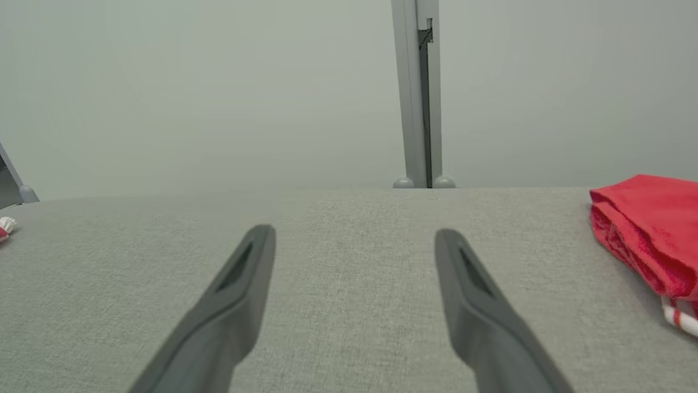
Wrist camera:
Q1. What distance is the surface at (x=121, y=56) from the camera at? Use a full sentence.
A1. The depth of the surface at (x=121, y=56) is 77.5 cm.

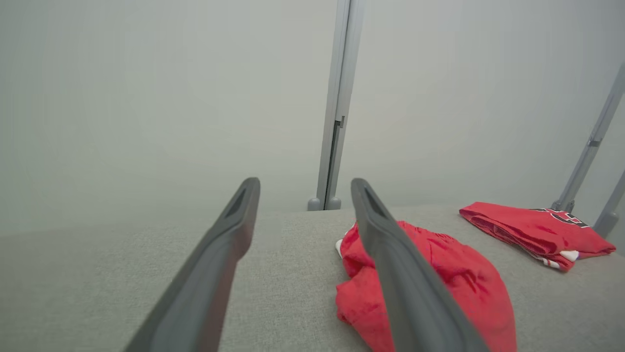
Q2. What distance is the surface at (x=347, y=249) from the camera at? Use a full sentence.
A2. The depth of the surface at (x=347, y=249) is 30.1 cm.

